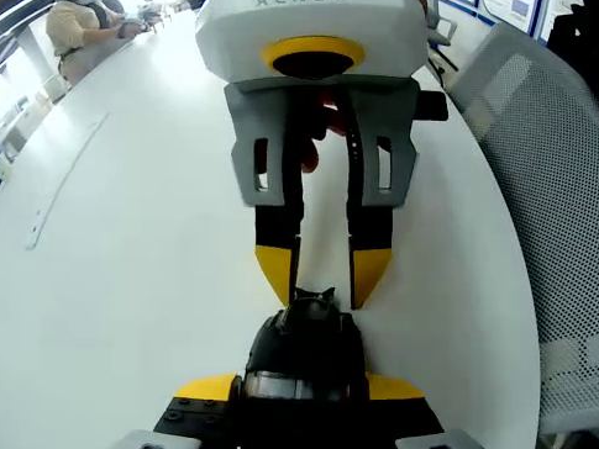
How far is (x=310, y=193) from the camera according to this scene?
0.222 meters

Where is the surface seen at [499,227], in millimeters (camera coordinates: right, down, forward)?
(184, -4, 191)

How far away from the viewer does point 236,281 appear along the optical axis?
0.604 feet

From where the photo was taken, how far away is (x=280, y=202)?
0.426 ft

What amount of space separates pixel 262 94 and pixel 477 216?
0.671 feet

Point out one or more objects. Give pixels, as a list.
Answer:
- grey mesh chair [584, 201]
- small end hook [313, 299]

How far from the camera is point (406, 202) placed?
0.210m

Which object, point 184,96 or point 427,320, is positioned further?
point 184,96

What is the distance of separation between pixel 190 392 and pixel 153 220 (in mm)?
189

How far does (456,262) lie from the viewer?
17.8 centimetres

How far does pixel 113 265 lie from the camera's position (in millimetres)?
202

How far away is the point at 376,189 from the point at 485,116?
0.989 feet

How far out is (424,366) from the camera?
0.460 ft

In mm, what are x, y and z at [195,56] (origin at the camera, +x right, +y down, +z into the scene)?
(-234, -391, 471)

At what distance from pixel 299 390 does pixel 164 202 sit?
0.732 feet

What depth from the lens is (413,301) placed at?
0.166 meters

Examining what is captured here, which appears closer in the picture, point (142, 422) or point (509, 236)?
point (142, 422)

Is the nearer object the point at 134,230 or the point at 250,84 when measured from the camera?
the point at 250,84
